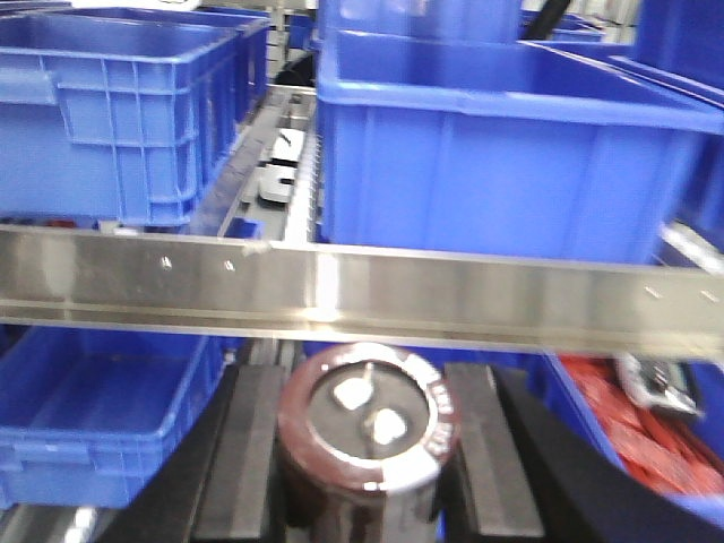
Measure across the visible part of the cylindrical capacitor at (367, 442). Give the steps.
Physical size ≈ 2.8 cm
Edge pixels: (281, 442), (455, 442)
Size in pixels = 455 − 281 = 174 px
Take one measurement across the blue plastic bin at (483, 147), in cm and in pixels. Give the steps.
Physical size ≈ 34.4 cm
Edge pixels: (323, 136), (693, 162)
Size in pixels = √((693 − 323)² + (162 − 136)²) = 371 px
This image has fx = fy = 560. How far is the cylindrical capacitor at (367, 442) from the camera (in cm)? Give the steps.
Depth = focal length × physical size ÷ size in pixels = 560 × 2.8 ÷ 174 = 9.0 cm
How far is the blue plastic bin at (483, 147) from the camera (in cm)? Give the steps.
Depth = focal length × physical size ÷ size in pixels = 560 × 34.4 ÷ 371 = 51.9 cm
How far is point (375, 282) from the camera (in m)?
0.540
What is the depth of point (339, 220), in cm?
54.5
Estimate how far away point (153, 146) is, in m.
0.536
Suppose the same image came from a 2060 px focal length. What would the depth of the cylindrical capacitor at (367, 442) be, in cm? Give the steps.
Depth = focal length × physical size ÷ size in pixels = 2060 × 2.8 ÷ 174 = 33.1 cm
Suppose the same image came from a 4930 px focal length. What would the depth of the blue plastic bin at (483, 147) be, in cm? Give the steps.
Depth = focal length × physical size ÷ size in pixels = 4930 × 34.4 ÷ 371 = 457.1 cm
